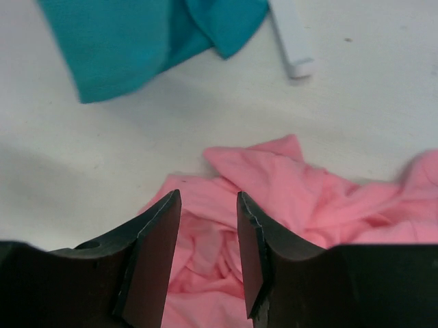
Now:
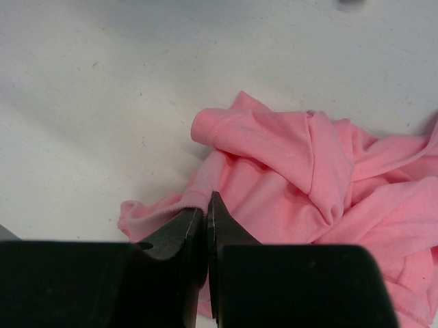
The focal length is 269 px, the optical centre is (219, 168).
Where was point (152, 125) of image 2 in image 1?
hidden
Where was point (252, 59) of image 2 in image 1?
[231, 140]
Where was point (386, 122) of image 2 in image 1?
[354, 174]
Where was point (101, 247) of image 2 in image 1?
on the gripper
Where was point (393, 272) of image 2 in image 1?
hidden
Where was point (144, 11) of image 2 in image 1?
[132, 114]
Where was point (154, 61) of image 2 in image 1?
[147, 155]
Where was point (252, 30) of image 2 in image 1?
[226, 114]
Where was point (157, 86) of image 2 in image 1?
[154, 177]
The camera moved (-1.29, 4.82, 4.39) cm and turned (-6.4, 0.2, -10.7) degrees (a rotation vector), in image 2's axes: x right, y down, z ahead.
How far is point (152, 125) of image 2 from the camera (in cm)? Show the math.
Match in image 1: hidden, so can't triangulate
Depth ~ 29.0 cm
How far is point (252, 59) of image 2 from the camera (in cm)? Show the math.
Match in image 1: (231, 140)
Lens distortion: small
Without the rotation = (231, 140) rotated by (6.4, -0.2, 10.7) degrees = (238, 112)
Parallax in y = 112 - 59 = 53 px
Pixels from centre = 112 - 168 = -56 px
Depth = (focal length * move down - pixels from centre * move ahead) / parallax = (269 * 4.82 - (-56) * 4.39) / 53 = (1296.58 - (-245.84)) / 53 = 1542.42 / 53 = 29.1 cm
